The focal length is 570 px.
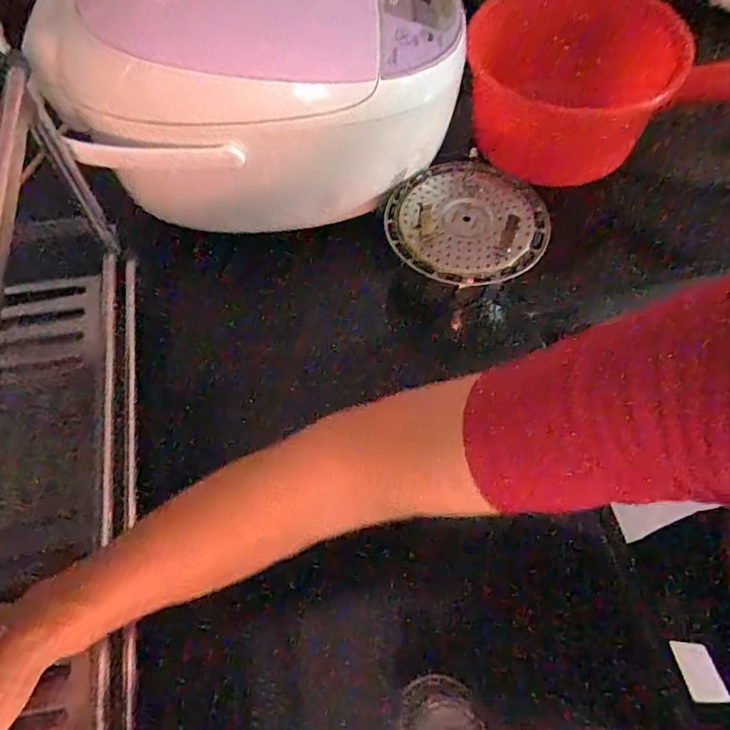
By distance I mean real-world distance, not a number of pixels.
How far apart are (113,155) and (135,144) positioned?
1.9 cm

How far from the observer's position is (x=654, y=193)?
0.50 meters

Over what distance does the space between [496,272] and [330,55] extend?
0.44 metres

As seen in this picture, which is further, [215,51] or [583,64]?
[215,51]

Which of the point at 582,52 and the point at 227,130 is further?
the point at 582,52

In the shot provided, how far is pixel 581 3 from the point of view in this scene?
50.4 cm

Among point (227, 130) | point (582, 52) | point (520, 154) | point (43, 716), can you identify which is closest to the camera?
point (43, 716)

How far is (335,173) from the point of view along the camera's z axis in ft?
1.61

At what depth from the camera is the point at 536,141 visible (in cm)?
59.1

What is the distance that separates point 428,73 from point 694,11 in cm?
32.9

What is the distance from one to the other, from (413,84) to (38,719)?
49.8cm

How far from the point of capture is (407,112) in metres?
0.45

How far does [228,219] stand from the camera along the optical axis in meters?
0.52

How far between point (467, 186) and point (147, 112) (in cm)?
27.2

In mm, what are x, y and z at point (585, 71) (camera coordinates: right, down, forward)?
(218, -290, 563)

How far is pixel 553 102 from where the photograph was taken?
0.57m

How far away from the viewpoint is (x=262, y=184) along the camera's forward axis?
18.91 inches

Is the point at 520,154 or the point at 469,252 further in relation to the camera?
the point at 520,154

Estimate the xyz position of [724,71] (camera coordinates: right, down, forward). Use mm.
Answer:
(327, -267, 518)

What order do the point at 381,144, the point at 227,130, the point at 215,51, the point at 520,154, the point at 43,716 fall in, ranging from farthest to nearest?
the point at 215,51 > the point at 520,154 > the point at 381,144 > the point at 227,130 > the point at 43,716

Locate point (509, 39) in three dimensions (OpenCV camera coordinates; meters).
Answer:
(0.123, -0.277, 0.485)

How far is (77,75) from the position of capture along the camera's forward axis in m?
0.43

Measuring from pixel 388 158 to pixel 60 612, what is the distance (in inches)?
16.03
